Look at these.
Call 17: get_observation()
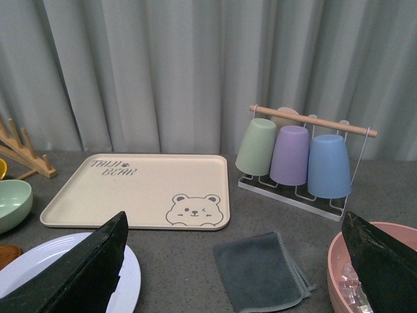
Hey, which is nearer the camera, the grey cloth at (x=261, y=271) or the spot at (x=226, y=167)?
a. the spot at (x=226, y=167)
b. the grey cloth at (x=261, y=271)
b. the grey cloth at (x=261, y=271)
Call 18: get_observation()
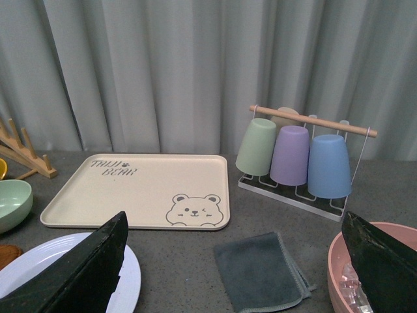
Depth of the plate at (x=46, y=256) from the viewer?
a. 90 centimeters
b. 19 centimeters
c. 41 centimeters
c. 41 centimeters
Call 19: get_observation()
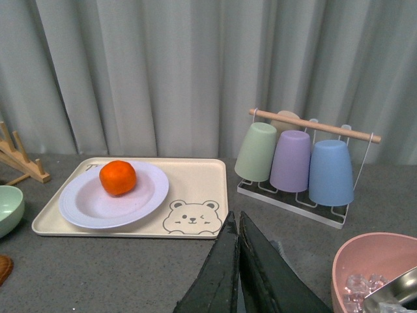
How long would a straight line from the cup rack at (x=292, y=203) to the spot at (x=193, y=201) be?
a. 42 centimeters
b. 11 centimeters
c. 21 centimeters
c. 21 centimeters
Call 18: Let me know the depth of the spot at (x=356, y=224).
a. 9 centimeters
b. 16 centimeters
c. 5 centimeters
a. 9 centimeters
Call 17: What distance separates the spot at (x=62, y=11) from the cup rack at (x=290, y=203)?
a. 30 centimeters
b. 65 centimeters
b. 65 centimeters
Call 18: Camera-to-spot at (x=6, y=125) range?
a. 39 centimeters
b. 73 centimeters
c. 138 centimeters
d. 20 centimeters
b. 73 centimeters
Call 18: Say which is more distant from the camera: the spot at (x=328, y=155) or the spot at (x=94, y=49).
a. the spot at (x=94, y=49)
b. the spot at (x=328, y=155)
a. the spot at (x=94, y=49)
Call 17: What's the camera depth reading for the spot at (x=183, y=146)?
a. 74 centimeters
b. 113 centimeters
a. 74 centimeters
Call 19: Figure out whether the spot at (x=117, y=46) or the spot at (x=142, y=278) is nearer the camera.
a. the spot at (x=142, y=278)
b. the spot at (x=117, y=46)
a. the spot at (x=142, y=278)
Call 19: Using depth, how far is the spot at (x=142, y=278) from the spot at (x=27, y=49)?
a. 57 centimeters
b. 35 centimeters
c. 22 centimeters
a. 57 centimeters
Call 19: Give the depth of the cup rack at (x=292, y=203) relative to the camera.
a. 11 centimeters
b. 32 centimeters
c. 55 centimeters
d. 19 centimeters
c. 55 centimeters
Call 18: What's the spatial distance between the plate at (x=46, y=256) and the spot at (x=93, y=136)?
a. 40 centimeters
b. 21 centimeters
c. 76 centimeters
a. 40 centimeters
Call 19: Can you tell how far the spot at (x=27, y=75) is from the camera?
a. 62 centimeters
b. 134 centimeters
a. 62 centimeters
